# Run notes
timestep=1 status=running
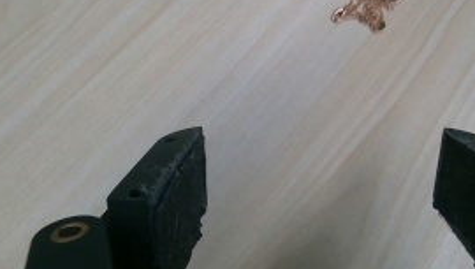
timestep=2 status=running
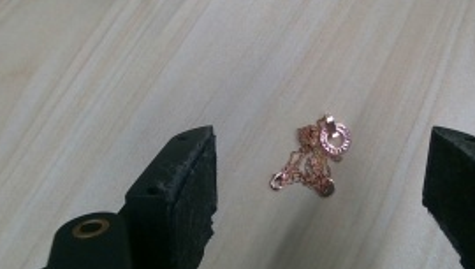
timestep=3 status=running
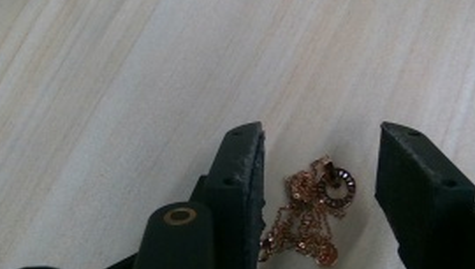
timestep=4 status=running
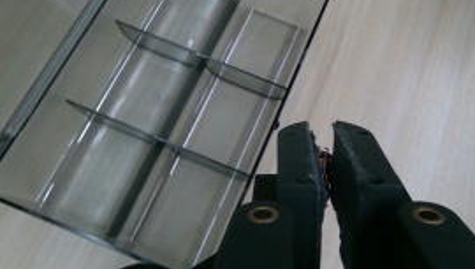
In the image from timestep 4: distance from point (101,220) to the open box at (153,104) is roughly 7.9 centimeters
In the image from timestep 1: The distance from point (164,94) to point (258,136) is 4.4 centimeters.
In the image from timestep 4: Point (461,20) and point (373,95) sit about 10.0 centimeters from each other.
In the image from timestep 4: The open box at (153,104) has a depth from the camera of 26.2 centimeters.
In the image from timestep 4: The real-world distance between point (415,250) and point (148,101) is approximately 22.4 centimeters.
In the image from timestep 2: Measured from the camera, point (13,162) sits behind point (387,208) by 2.2 centimeters.
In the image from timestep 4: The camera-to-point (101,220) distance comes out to 24.3 centimeters.
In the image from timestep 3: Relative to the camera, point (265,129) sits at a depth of 12.0 centimeters.
